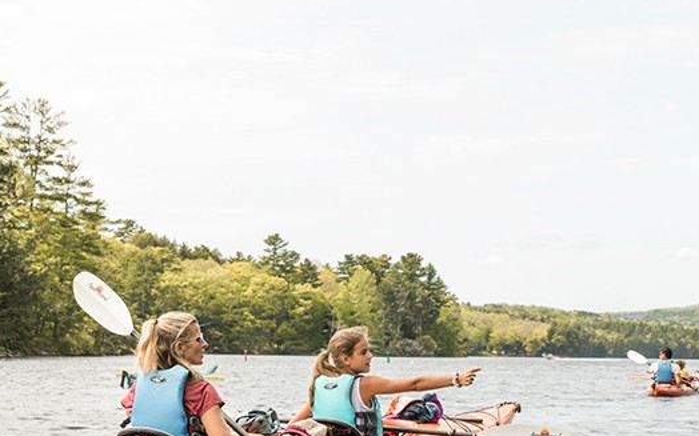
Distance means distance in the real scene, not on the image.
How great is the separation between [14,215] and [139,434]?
61.8m

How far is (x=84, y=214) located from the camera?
72.3 m

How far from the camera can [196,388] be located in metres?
8.81

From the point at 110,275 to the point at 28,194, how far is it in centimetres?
811

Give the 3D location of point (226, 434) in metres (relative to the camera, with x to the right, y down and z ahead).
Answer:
(-1.00, 1.75, 8.77)

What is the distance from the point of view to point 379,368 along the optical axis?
257 feet

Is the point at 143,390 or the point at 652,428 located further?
the point at 652,428

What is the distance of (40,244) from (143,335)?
63.3 meters

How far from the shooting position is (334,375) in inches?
440

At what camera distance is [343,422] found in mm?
11184

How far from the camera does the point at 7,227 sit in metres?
65.3

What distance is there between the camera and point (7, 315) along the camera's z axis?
61.0 meters

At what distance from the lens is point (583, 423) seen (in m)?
21.4

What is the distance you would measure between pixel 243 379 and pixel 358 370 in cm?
3459

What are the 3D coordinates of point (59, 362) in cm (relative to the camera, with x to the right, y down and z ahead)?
(-1462, 730, 5536)

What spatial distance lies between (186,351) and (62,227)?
64.1m

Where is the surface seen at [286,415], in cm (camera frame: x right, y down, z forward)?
(-138, 431, 2363)

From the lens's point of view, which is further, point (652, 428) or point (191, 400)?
point (652, 428)

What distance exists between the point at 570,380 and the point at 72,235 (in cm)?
3600

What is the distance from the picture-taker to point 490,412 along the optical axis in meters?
15.6
